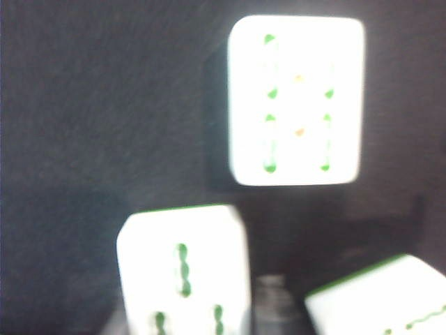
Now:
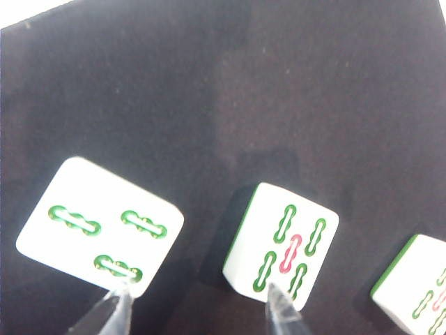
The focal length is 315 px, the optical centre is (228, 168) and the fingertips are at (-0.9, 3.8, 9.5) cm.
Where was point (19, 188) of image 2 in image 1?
out of view
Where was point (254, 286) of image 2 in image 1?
[265, 168]
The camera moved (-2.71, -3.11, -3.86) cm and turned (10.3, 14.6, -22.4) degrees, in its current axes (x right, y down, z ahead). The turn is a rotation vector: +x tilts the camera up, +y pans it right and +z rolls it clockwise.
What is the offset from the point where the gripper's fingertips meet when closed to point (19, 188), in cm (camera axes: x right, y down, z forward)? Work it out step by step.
Same point in image 1: out of view, so can't triangulate
Depth by eye ≈ 11.5 cm
Right of the camera = (x - centre x) × depth / focal length = (19 - 228) × 11.5 / 315 = -7.6 cm
Down from the camera = (y - centre y) × depth / focal length = (188 - 168) × 11.5 / 315 = 0.7 cm
Offset = (right, down, depth) - fingertips = (-7.6, 0.7, 11.5) - (-0.9, 3.8, 9.5) = (-6.7, -3.1, 2.0) cm
Would closing now pinch that exact spot? no
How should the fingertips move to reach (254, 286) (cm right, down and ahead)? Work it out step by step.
Same point in image 1: (265, 168)
Lens distortion: small
Without the rotation = (265, 168) rotated by (-10.3, -14.6, 22.4) degrees = (172, 223)
Shift in x = 172 - 254 = -82 px
Pixels from centre = 172 - 228 = -56 px
Depth = (focal length × move right - pixels from centre × move ahead) / shift = (315 × (-2.71) - (-56) × (-3.86)) / (-82) = (-853.65 - 216.16) / (-82) = -1069.81 / (-82) = 13.0 cm
Right of the camera = (x - centre x) × depth / focal length = (254 - 228) × 13.0 / 315 = 1.1 cm
Down from the camera = (y - centre y) × depth / focal length = (286 - 168) × 13.0 / 315 = 4.9 cm
Offset = (right, down, depth) - fingertips = (1.1, 4.9, 13.0) - (-0.9, 3.8, 9.5) = (2.0, 1.1, 3.5) cm
Would closing now pinch that exact spot? no
